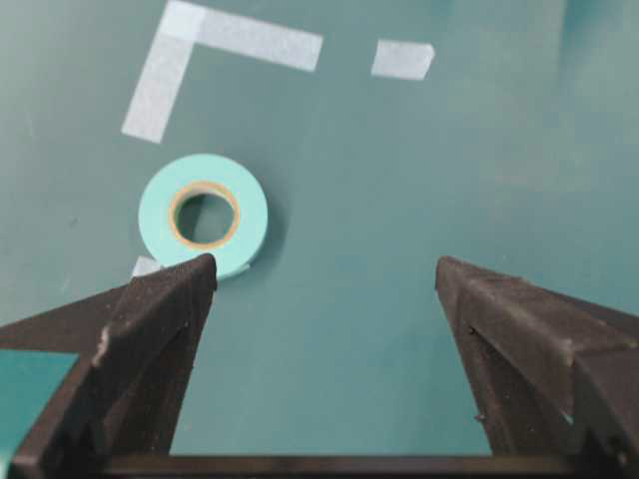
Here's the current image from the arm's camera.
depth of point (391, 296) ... 0.284 meters.
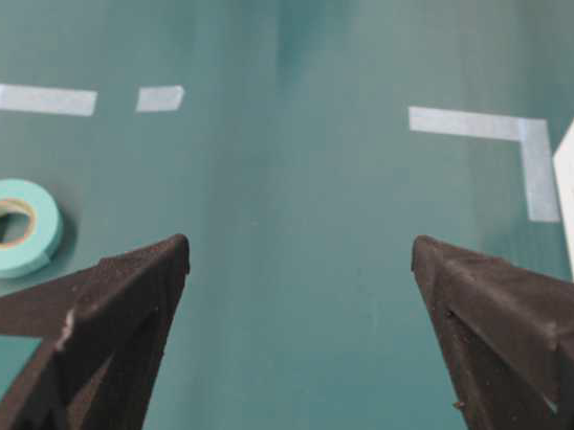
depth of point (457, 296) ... 0.126 meters.
